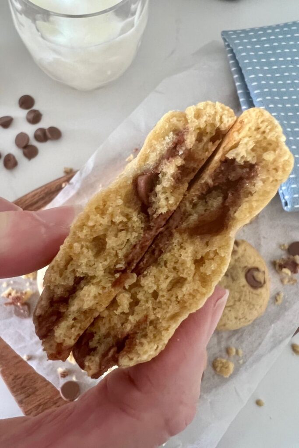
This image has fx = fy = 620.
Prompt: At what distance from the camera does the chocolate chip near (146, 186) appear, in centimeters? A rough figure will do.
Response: The chocolate chip near (146, 186) sits about 16cm away.

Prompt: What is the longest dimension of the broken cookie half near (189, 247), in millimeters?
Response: It's about 81mm long.

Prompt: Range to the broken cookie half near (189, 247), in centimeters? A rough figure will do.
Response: It's roughly 16cm from the lens.

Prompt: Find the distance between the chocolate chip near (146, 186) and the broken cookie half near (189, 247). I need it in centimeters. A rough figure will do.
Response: My estimate is 2cm.

